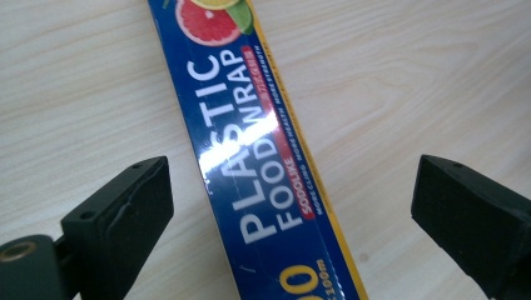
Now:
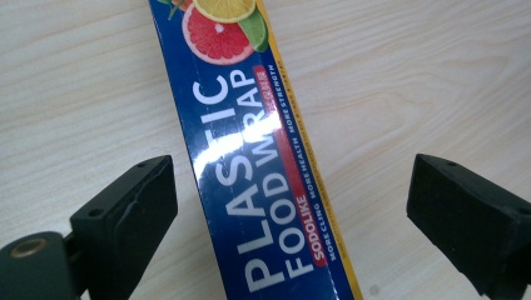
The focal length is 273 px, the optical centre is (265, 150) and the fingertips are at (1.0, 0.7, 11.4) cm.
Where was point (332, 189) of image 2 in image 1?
[321, 165]
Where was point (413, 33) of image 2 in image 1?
[389, 23]
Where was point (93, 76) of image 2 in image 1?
[93, 68]
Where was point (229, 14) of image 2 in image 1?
[218, 2]
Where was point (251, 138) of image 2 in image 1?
[241, 108]
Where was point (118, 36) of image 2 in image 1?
[115, 31]
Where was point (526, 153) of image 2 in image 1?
[499, 129]
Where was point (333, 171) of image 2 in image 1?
[321, 149]
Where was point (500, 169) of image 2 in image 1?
[475, 145]
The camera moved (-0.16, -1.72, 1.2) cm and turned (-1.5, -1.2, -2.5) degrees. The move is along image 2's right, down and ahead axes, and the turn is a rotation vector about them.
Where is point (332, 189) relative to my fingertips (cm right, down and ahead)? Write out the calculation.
In image 1: (321, 165)
Lens distortion: small
With the camera's turn undone = (321, 165) rotated by (1.5, 1.2, 2.5) degrees = (326, 160)
Shift in y = 160 − 189 = -29 px
Pixels from centre = 160 − 150 = 10 px
Depth = (focal length × move down − pixels from centre × move ahead) ÷ shift = (273 × (-1.72) − 10 × 1.2) ÷ (-29) = (-469.56 − 12) ÷ (-29) = -481.56 ÷ (-29) = 16.6 cm
Right of the camera = (x − centre x) × depth ÷ focal length = (332 − 265) × 16.6 ÷ 273 = 4.1 cm
Down from the camera = (y − centre y) × depth ÷ focal length = (189 − 150) × 16.6 ÷ 273 = 2.4 cm
Offset = (right, down, depth) − fingertips = (4.1, 2.4, 16.6) − (1.0, 0.7, 11.4) = (3.1, 1.7, 5.2) cm
Would the fingertips close on that exact spot? no
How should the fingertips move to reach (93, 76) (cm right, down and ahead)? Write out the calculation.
In image 1: (93, 68)
Lens distortion: small
With the camera's turn undone = (93, 68) rotated by (1.5, 1.2, 2.5) degrees = (103, 54)
Shift in y = 54 − 76 = -22 px
Pixels from centre = 54 − 150 = -96 px
Depth = (focal length × move down − pixels from centre × move ahead) ÷ shift = (273 × (-1.72) − (-96) × 1.2) ÷ (-22) = (-469.56 − (-115.2)) ÷ (-22) = -354.36 ÷ (-22) = 16.1 cm
Right of the camera ≈ -10.3 cm
Down from the camera ≈ -4.4 cm
Offset = (right, down, depth) − fingertips = (-10.3, -4.4, 16.1) − (1.0, 0.7, 11.4) = (-11.3, -5.1, 4.7) cm
Would the fingertips close on that exact spot? no
